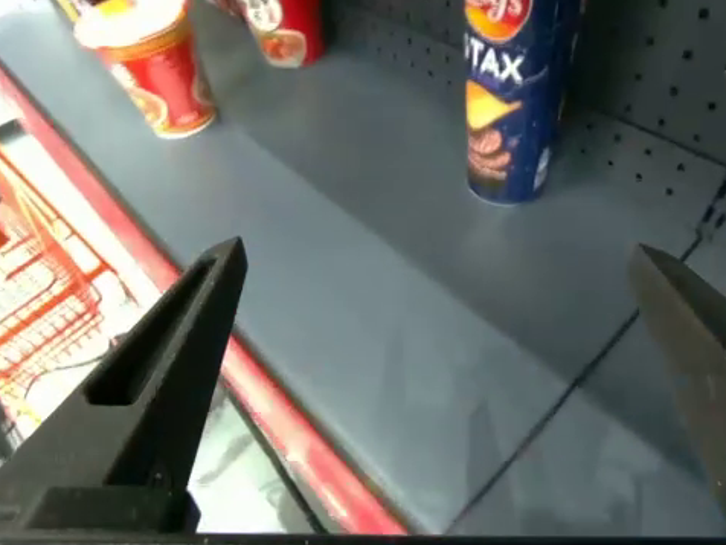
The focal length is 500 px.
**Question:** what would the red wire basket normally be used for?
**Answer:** It's for carrying goods while shopping.

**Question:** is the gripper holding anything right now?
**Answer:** No, the jaws are open and empty.

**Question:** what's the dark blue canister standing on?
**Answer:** the grey shelf

**Question:** How far is the chip can at pixel [520, 89] from where the picture was taken in inches? Return JSON.
**Answer:** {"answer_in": 12.0}

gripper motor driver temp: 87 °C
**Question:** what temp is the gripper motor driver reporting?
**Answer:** The gripper motor driver is at 87 °C.

